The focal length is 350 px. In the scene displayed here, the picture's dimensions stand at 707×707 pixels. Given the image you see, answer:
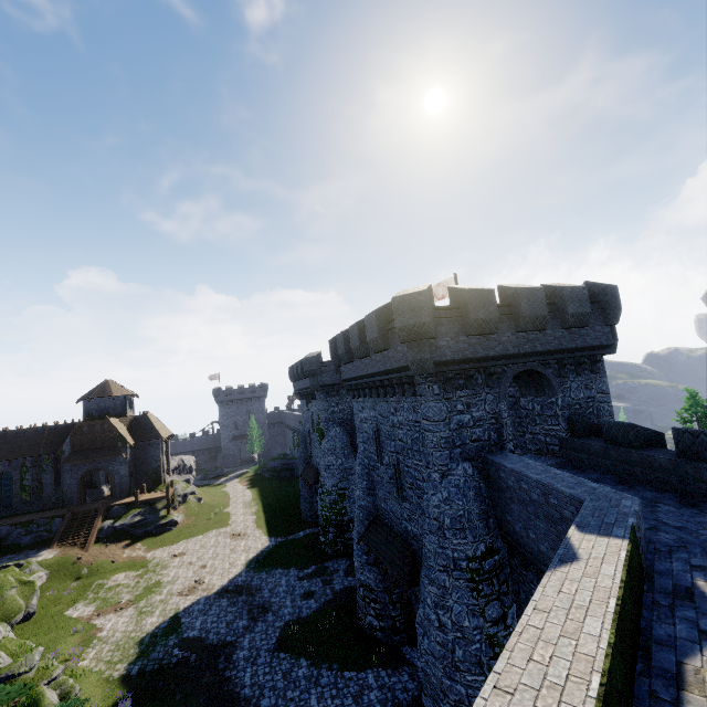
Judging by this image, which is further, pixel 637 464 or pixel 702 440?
pixel 637 464

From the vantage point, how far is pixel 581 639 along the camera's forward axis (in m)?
4.15

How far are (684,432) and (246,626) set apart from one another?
24375 mm

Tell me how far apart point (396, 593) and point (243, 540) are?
20.7 meters

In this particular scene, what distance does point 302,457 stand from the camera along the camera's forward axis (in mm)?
39875

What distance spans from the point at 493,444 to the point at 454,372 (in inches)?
132

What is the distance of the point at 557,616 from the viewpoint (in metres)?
4.56

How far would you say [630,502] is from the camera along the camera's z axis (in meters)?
7.86

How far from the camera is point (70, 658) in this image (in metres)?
19.7

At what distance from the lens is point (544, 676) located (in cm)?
371

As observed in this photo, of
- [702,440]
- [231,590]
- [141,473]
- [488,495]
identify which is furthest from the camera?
[141,473]

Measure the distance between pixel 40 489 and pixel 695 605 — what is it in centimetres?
5482

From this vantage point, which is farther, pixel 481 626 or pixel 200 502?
pixel 200 502

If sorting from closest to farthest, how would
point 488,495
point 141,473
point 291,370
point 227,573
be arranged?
point 488,495
point 227,573
point 291,370
point 141,473

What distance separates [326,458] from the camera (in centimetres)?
3164

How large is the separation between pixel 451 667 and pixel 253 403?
2832 inches

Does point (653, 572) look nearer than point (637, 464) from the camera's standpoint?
Yes

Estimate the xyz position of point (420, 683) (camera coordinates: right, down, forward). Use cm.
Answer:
(323, 1595, 1709)

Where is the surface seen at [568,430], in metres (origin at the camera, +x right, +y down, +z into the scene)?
(9.40, 3.36, 15.46)

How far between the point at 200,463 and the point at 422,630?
245ft

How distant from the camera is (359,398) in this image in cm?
2145

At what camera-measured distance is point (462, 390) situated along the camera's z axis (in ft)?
46.9

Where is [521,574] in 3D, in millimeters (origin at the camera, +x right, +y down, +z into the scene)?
(6247, 8214, 13109)
